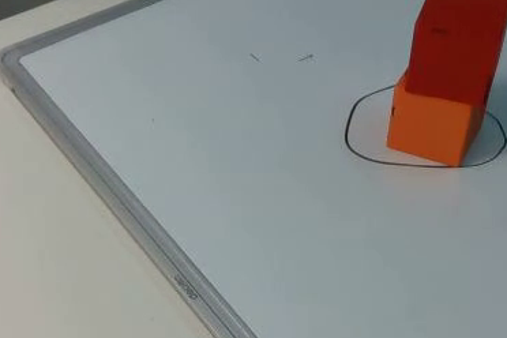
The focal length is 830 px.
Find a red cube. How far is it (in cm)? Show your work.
Position in the image: (461, 27)
Endpoints: (415, 32), (501, 50)
Span in the image = √((501 - 415)² + (50 - 32)²) = 88 px
Actual span ≈ 5.0 cm
Depth = focal length × actual span / span in the image = 830 × 5.0 / 88 = 47.2 cm
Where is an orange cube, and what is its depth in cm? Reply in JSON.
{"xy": [434, 127], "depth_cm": 53.4}
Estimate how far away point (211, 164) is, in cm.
56.7
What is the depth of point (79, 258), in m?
0.524
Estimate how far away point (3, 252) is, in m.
0.530
